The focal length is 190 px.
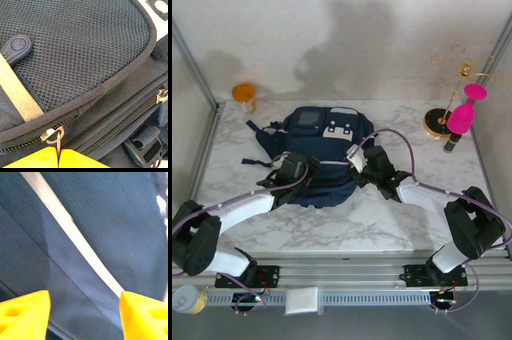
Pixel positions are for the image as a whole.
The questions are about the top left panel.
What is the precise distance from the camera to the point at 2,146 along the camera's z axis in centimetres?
8.5

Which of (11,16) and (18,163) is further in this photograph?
(11,16)

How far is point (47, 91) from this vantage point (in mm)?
98

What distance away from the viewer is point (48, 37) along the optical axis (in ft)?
0.362

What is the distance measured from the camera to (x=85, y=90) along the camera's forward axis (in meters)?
0.103

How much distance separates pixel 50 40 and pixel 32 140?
5.6 cm

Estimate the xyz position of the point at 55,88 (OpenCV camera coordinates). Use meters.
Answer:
(-0.015, 0.002, 0.100)

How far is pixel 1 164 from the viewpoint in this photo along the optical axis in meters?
0.101

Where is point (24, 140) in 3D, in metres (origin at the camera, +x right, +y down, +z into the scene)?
(-0.028, 0.027, 0.087)

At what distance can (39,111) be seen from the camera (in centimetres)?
9.3

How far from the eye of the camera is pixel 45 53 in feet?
0.349

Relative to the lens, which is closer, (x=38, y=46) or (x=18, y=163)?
(x=18, y=163)

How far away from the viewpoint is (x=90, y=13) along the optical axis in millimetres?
126

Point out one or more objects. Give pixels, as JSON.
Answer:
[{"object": "mesh panel", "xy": [72, 25]}, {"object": "plastic buckle", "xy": [145, 149]}]

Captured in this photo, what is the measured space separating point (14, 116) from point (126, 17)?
0.309 ft

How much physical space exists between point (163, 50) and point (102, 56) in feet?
0.220

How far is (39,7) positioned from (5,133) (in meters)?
0.082

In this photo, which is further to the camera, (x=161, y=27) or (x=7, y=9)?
(x=161, y=27)
